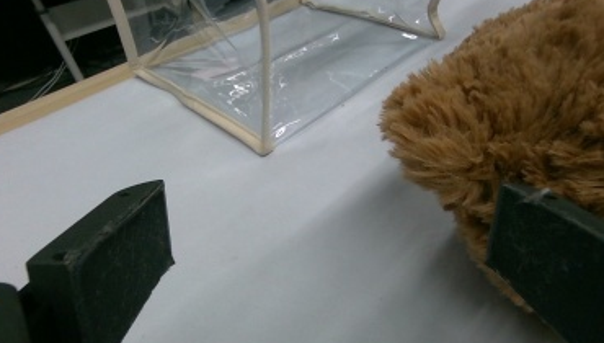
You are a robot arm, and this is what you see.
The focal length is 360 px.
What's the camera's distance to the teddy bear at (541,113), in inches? ~3.7 in.
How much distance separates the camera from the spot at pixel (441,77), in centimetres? ~11.9 cm.
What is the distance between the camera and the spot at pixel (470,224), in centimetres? ~11.1 cm.
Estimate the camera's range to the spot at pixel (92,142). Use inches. ~11.5 in.
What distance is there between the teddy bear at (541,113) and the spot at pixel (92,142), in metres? ~0.309 m.
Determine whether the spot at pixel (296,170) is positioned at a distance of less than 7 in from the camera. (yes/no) No.
